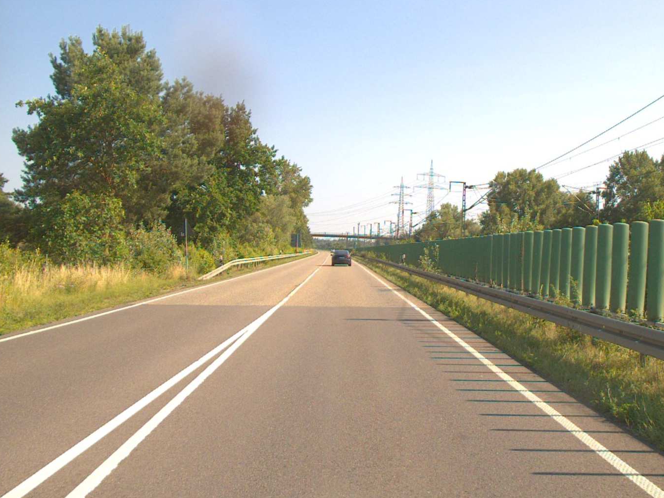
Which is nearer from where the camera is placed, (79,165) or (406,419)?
(406,419)

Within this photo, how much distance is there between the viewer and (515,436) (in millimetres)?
6573

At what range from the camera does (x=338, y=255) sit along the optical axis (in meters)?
72.7

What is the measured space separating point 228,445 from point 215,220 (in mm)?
55759

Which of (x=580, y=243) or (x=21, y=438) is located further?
(x=580, y=243)

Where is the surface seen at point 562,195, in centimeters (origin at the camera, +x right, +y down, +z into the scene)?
(2306, -505, 7824)

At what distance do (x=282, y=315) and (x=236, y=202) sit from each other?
42.6 meters

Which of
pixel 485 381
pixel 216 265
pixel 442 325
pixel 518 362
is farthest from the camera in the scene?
pixel 216 265

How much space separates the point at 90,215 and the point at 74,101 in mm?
6591

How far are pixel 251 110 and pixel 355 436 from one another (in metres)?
56.4

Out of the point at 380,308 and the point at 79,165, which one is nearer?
the point at 380,308

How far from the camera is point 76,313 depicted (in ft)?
60.2

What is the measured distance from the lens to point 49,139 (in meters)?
31.8

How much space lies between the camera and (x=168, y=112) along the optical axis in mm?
34484

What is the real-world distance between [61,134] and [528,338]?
2507 cm

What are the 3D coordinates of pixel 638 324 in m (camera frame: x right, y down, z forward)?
(3.59, 0.84, 9.14)

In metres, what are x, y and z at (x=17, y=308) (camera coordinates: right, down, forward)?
(-7.37, 1.33, 18.84)

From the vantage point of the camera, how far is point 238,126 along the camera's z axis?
60.8 m

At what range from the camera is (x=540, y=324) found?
47.4 feet

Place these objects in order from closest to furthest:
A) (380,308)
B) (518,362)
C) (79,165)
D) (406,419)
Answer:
(406,419) < (518,362) < (380,308) < (79,165)

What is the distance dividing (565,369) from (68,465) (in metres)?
6.29

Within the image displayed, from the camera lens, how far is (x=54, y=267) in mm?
27144

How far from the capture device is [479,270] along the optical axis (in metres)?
21.5
